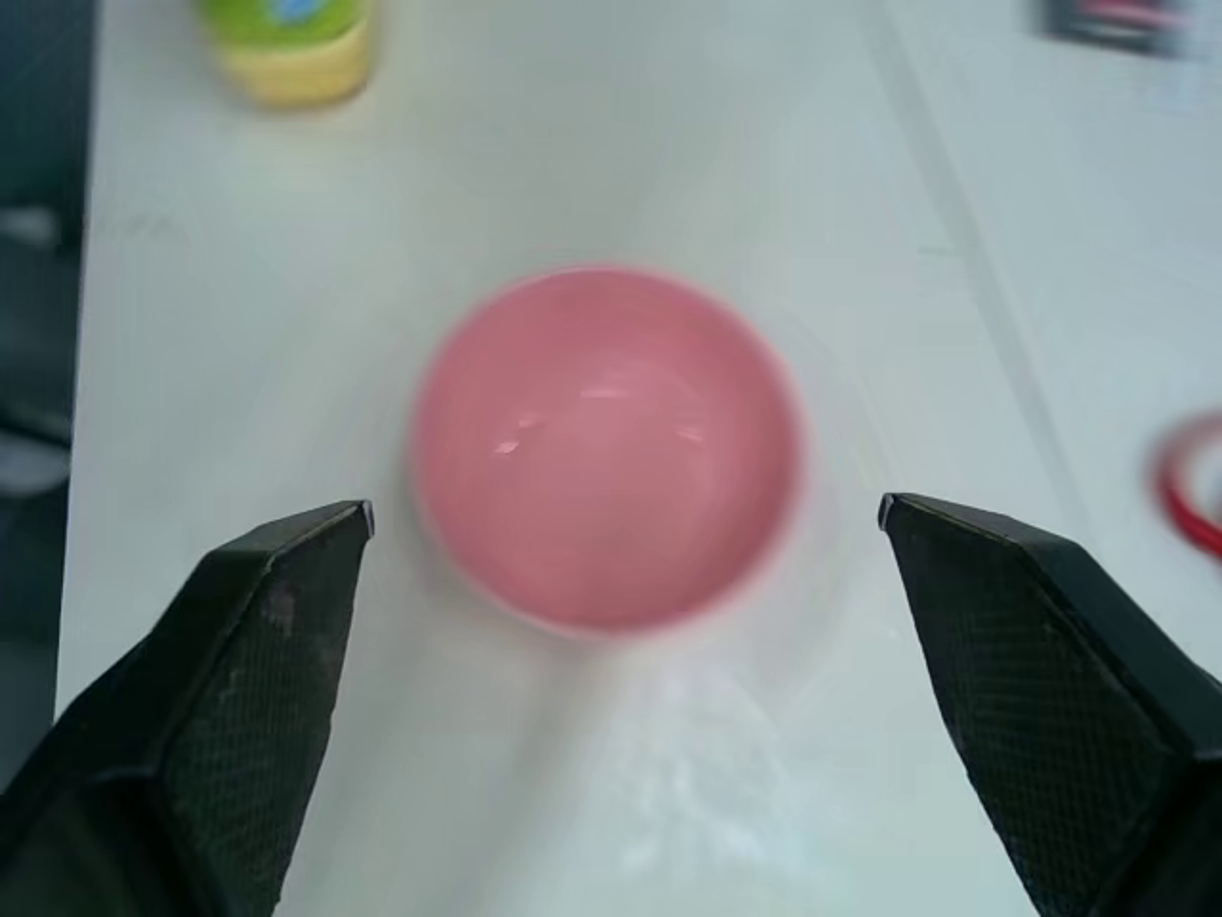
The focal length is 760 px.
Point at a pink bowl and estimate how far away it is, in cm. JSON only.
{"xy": [602, 446], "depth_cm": 28.4}
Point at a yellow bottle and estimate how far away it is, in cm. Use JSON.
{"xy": [293, 42], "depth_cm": 30.3}
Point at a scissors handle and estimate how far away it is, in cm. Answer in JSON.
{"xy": [1188, 482], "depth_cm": 31.5}
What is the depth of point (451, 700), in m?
0.259
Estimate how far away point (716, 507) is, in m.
0.274
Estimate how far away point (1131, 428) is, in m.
0.329
